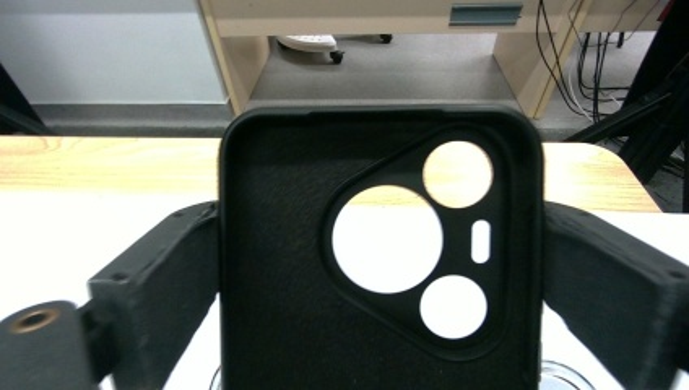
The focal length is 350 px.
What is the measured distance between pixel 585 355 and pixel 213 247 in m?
0.17

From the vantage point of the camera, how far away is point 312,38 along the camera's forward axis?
168.9 centimetres

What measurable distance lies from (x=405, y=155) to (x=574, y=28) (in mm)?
1338

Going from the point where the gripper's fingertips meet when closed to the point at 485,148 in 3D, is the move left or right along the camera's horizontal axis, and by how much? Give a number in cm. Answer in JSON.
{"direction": "right", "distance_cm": 2.7}

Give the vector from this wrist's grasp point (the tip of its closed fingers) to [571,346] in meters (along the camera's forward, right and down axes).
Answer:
(0.052, 0.098, 0.065)

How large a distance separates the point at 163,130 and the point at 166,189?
1311mm

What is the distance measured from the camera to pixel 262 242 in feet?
0.29

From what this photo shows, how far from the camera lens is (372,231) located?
0.723 ft

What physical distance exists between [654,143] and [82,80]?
6.355ft

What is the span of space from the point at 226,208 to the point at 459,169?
0.741 feet

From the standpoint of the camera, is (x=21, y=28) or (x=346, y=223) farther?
(x=21, y=28)

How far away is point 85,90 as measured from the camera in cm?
136.6

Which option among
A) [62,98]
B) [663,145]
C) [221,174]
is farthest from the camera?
[62,98]

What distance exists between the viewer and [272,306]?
3.60 inches

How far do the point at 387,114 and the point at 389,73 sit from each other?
167.5cm

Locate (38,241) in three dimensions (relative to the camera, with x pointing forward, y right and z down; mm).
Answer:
(225, -196, 30)

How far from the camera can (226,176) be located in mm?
80

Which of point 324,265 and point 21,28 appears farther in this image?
point 21,28

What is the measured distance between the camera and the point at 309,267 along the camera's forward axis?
0.09 metres

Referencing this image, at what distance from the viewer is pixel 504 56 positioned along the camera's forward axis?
1.61 m

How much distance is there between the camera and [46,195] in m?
0.25

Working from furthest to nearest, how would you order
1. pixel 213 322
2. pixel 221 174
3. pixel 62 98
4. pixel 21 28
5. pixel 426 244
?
pixel 62 98 → pixel 21 28 → pixel 426 244 → pixel 213 322 → pixel 221 174

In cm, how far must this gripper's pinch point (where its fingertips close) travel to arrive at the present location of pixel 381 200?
13.0

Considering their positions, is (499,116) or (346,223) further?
(346,223)

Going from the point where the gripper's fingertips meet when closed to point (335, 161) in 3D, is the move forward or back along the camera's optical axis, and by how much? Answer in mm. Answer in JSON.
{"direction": "back", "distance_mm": 22}

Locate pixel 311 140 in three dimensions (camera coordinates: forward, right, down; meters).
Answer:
(0.089, -0.008, -0.014)

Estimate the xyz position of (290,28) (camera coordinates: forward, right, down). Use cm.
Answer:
(119.3, -18.1, -56.3)
